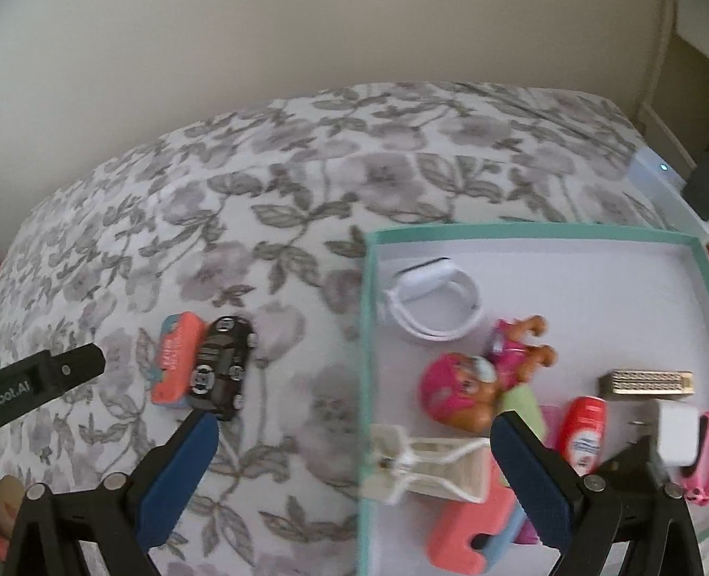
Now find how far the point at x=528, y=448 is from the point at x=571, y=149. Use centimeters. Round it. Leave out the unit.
32

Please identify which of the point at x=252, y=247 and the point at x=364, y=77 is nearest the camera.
point at x=252, y=247

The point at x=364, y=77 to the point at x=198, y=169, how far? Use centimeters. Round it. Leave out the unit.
25

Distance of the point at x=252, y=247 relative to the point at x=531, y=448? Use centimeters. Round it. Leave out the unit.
24

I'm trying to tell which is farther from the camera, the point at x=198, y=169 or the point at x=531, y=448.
point at x=198, y=169

